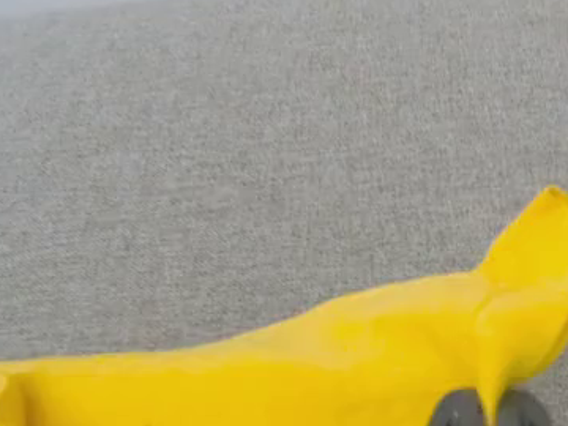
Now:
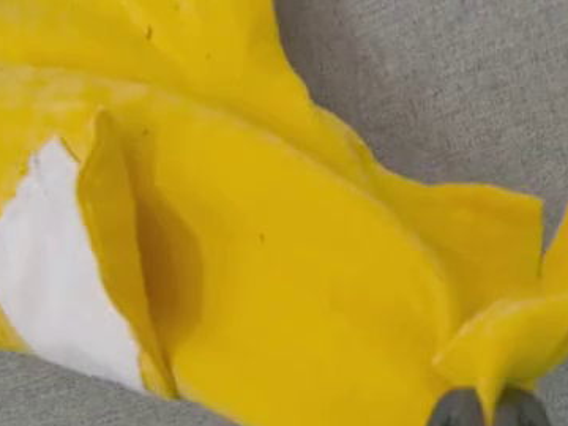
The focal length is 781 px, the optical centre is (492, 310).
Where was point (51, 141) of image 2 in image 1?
moved
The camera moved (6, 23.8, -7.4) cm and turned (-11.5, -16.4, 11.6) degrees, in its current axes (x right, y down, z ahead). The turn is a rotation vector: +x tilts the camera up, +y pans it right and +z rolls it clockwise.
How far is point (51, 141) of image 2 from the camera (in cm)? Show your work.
Match in image 1: it moved, so can't triangulate
Depth ≈ 17.8 cm
